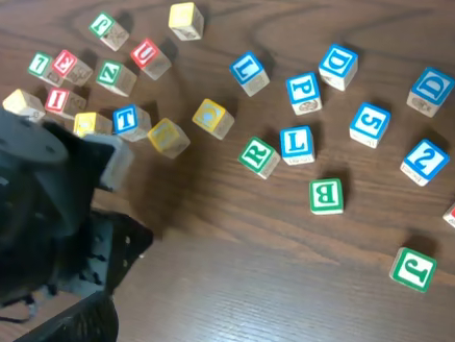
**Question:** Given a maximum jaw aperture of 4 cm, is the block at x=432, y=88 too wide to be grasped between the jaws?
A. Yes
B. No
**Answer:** B

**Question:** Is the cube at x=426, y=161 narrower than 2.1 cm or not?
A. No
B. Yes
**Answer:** A

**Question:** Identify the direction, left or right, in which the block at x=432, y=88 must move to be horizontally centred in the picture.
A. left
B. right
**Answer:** A

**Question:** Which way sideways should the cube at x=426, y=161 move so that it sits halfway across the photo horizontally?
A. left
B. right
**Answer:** A

